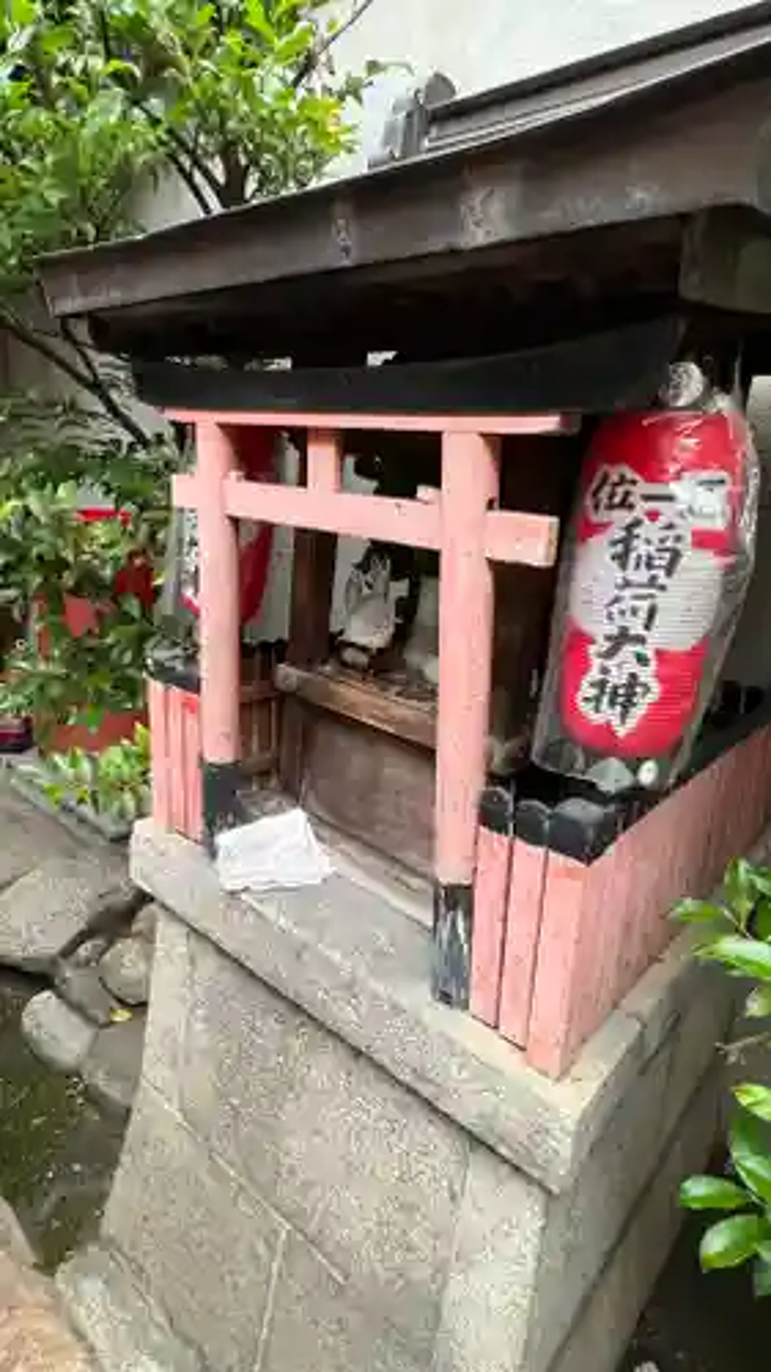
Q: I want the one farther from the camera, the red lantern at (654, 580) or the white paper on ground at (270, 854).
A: The white paper on ground.
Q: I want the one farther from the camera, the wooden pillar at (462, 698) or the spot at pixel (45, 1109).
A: The spot at pixel (45, 1109).
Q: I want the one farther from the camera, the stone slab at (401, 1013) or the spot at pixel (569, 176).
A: The stone slab at (401, 1013).
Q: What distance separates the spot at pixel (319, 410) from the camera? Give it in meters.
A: 1.468 meters.
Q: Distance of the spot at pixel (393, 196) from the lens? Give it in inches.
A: 45.3 inches.
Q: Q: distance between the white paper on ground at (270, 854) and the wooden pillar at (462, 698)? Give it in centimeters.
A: 61.1 centimeters.
